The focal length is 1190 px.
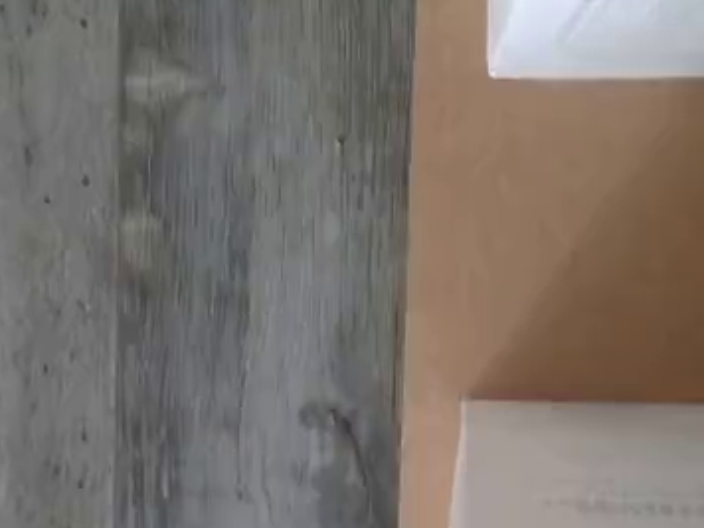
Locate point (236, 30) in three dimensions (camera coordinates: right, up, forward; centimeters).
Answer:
(-3.6, 7.3, 37.6)

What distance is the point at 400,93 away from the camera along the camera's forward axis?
37.4 centimetres

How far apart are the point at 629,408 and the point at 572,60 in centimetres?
8.6

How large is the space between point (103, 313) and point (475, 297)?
13.4cm

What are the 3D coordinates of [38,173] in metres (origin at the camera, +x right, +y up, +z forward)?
(-0.097, 0.028, 0.380)

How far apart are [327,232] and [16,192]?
97mm

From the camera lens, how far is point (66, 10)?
378 millimetres

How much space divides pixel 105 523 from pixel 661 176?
0.671 ft

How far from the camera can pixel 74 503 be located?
1.255 feet

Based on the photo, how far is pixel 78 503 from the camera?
0.382 m

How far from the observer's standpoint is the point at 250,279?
14.87 inches

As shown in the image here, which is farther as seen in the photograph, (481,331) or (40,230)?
(40,230)

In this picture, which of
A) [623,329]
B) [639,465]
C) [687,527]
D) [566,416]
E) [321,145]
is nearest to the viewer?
[687,527]

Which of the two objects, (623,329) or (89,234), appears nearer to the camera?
(623,329)

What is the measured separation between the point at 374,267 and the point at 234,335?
0.160ft

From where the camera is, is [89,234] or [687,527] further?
[89,234]

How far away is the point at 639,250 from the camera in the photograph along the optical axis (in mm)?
297

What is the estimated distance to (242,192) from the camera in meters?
0.377

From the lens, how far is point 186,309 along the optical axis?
1.243 feet

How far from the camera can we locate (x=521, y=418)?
0.875ft

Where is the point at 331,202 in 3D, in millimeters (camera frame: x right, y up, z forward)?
(-7, 19, 376)

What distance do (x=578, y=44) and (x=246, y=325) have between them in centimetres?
17.3

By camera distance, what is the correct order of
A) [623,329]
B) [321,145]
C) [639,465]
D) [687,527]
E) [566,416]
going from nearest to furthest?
[687,527] → [639,465] → [566,416] → [623,329] → [321,145]
